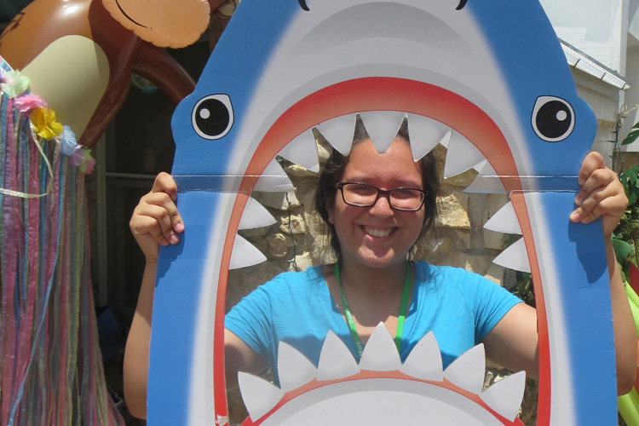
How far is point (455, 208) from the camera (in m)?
0.82
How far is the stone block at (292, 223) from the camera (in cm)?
84.9
